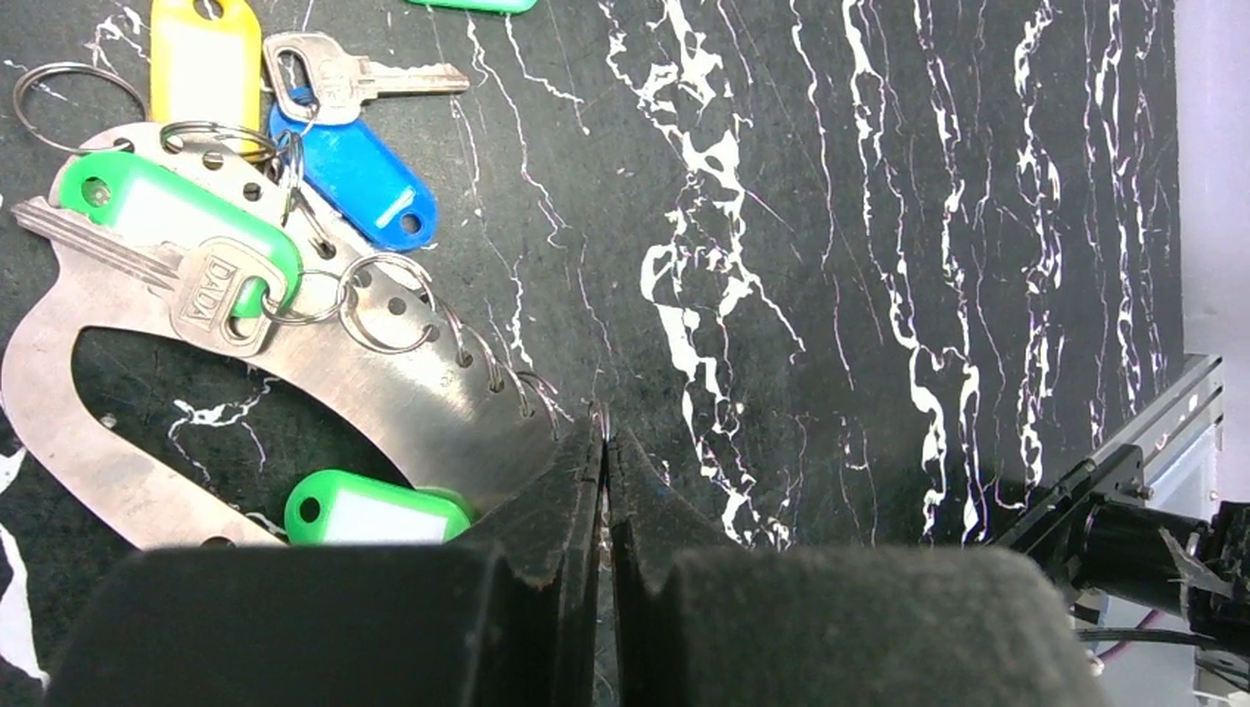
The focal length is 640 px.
Poking the plain silver key at (350, 80) so it moves away from the image's vertical centre line: left or right side?
right

Scanning this photo from top to bottom, which do you reach first, the yellow tag at (205, 50) or the blue-tagged key at (357, 176)?
the yellow tag

